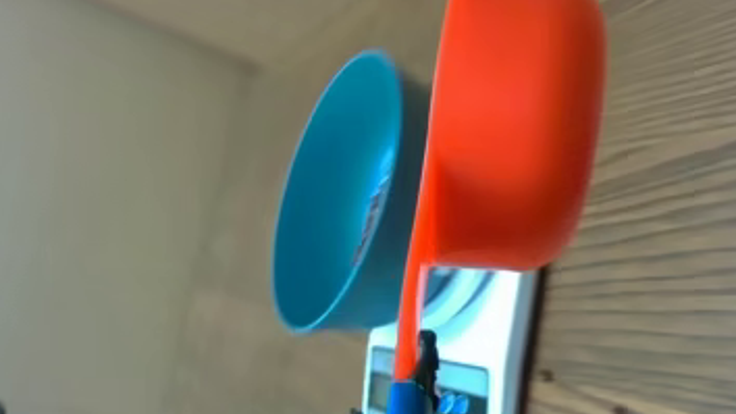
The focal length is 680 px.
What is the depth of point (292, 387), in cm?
63.2
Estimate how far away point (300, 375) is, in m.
0.620
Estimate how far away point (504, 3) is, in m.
0.118
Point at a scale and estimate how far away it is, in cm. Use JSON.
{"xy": [481, 300], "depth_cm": 37.0}
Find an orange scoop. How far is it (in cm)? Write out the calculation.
Pixel: (518, 78)
Edges: (425, 165), (585, 189)
Apparent size = √((585 − 425)² + (189 − 165)²) = 162 px
True size ≈ 2.9 cm
Distance = focal length × true size / apparent size = 680 × 2.9 / 162 = 12.2 cm
